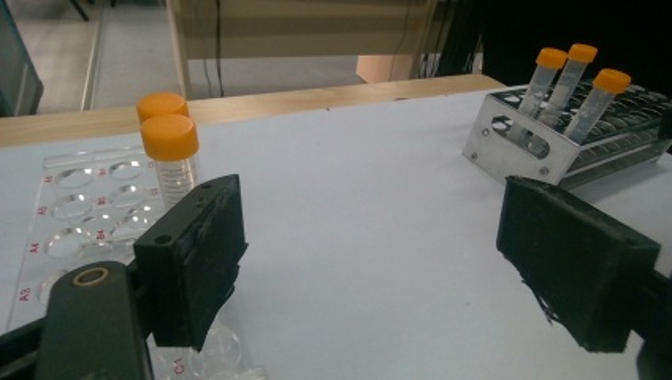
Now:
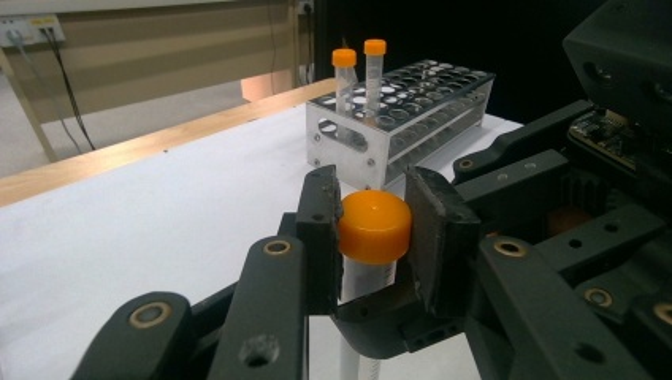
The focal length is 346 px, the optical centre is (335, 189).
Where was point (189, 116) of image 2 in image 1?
[303, 80]
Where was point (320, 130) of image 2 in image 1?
[491, 126]
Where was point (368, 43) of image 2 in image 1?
[576, 47]
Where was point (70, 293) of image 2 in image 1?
[258, 214]
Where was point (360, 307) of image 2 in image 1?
moved
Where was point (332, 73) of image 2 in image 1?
[457, 68]
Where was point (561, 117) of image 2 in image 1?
moved
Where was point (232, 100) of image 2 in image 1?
[345, 73]
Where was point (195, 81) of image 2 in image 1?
[322, 48]
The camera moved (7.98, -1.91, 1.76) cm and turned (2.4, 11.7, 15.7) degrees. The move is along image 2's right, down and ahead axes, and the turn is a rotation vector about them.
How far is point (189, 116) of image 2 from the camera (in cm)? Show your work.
Match in image 1: (303, 80)
Lens distortion: small
With the camera's turn undone = (303, 80) rotated by (-2.4, -11.7, -15.7) degrees = (203, 114)
Disparity in x = 203 - 189 = 14 px
Pixels from centre = 203 - 335 = -132 px
Depth = (focal length * move right - pixels from centre * move ahead) / disparity = (346 * 7.98 - (-132) * 1.76) / 14 = (2761.08 - (-232.32)) / 14 = 2993.4 / 14 = 213.8 cm
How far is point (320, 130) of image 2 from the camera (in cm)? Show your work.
Match in image 1: (491, 126)
Lens distortion: small
With the camera's turn undone = (491, 126) rotated by (-2.4, -11.7, -15.7) degrees = (393, 116)
Disparity in x = 393 - 320 = 73 px
Pixels from centre = 393 - 335 = 58 px
Depth = (focal length * move right - pixels from centre * move ahead) / disparity = (346 * 7.98 - 58 * 1.76) / 73 = (2761.08 - 102.08) / 73 = 2659 / 73 = 36.4 cm
